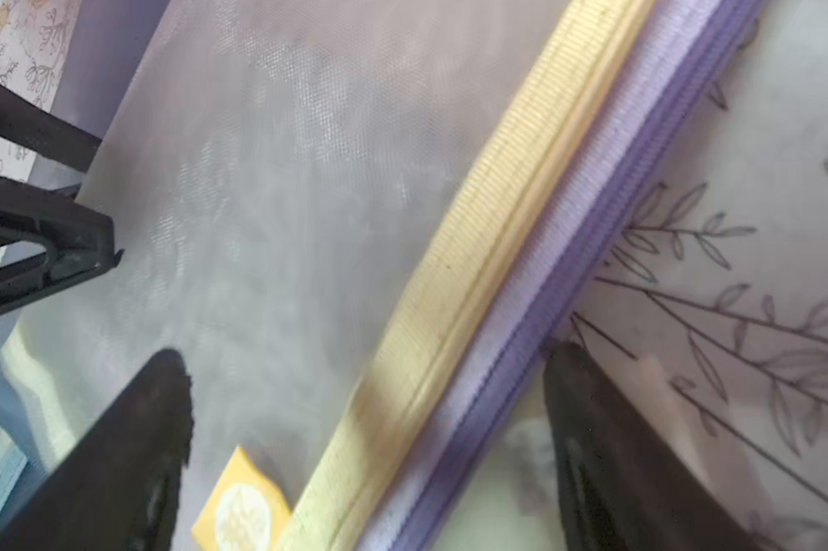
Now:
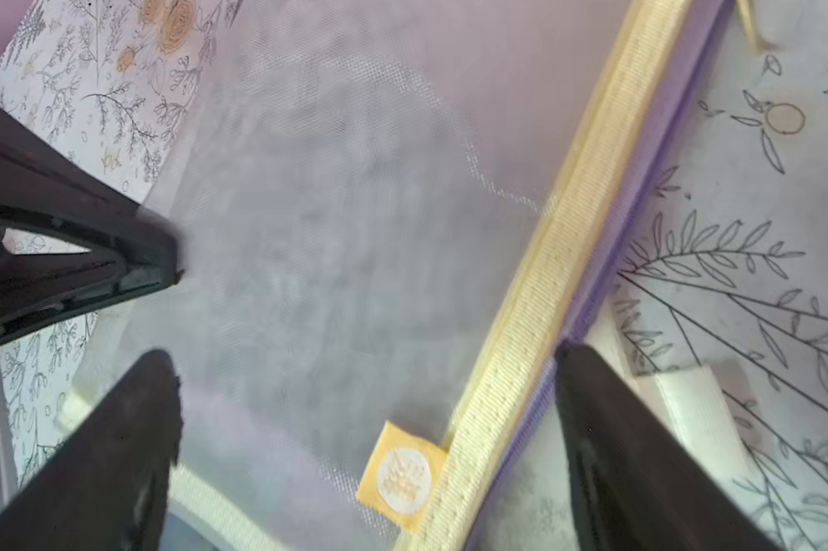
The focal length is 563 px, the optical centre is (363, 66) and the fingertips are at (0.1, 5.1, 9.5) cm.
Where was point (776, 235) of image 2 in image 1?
[714, 202]
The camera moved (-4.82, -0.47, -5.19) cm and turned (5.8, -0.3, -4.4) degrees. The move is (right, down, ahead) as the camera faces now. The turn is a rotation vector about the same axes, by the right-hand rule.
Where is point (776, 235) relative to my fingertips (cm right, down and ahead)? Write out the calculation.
In image 1: (714, 202)
Lens distortion: small
Corrected for the turn = (714, 202) rotated by (-5.8, 0.3, 4.4) degrees = (716, 293)
Parallax in x = 716 - 776 = -60 px
Pixels from centre = 716 - 363 = 353 px
Depth = (focal length * move right - pixels from centre * move ahead) / parallax = (563 * (-4.82) - 353 * (-5.19)) / (-60) = (-2713.66 - (-1832.07)) / (-60) = -881.59 / (-60) = 14.7 cm
Right of the camera: about 10.8 cm
Down from the camera: about 4.1 cm
Offset = (right, down, depth) - fingertips = (10.8, 4.1, 14.7) - (0.1, 5.1, 9.5) = (10.7, -1.0, 5.2) cm
Between the fingers? no
